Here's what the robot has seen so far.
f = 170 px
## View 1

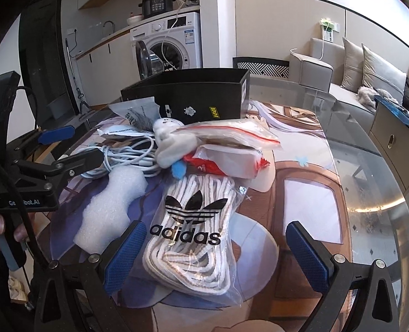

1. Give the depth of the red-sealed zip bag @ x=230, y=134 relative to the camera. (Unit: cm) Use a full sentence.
The distance between the lens and the red-sealed zip bag @ x=230, y=134 is 11.8 centimetres.
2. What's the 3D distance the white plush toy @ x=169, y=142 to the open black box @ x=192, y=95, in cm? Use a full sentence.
The direct distance between the white plush toy @ x=169, y=142 and the open black box @ x=192, y=95 works out to 9.1 centimetres.
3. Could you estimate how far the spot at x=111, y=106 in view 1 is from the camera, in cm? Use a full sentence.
Relative to the camera, the spot at x=111, y=106 in view 1 sits at a depth of 18.3 centimetres.
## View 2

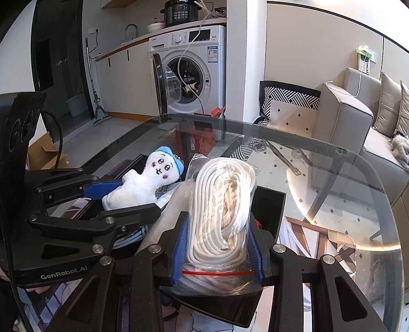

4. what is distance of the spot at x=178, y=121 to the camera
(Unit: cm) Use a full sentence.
The image puts the spot at x=178, y=121 at a depth of 50.1 centimetres.
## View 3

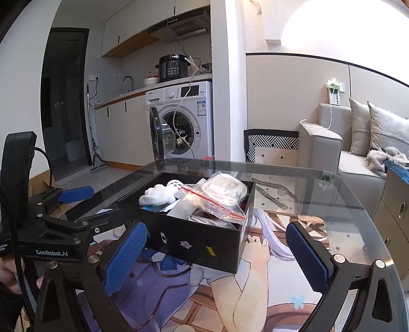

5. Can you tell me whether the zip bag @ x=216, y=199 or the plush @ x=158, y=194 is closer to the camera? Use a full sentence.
Of the zip bag @ x=216, y=199 and the plush @ x=158, y=194, the shallower in depth is the zip bag.
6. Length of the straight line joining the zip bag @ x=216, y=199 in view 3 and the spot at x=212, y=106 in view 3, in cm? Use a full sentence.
The distance from the zip bag @ x=216, y=199 in view 3 to the spot at x=212, y=106 in view 3 is 109.9 centimetres.
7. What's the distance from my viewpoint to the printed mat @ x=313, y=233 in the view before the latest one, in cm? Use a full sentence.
The image puts the printed mat @ x=313, y=233 in the view before the latest one at a depth of 17.5 centimetres.
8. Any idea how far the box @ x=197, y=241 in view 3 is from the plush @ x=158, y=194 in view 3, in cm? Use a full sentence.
The straight-line distance between the box @ x=197, y=241 in view 3 and the plush @ x=158, y=194 in view 3 is 8.7 centimetres.
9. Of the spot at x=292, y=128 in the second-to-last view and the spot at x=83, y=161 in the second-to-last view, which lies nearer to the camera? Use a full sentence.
Looking at the spot at x=292, y=128 in the second-to-last view and the spot at x=83, y=161 in the second-to-last view, what sits nearer the lens is the spot at x=83, y=161 in the second-to-last view.
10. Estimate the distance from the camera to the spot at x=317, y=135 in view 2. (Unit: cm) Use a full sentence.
The distance between the lens and the spot at x=317, y=135 in view 2 is 96.0 centimetres.
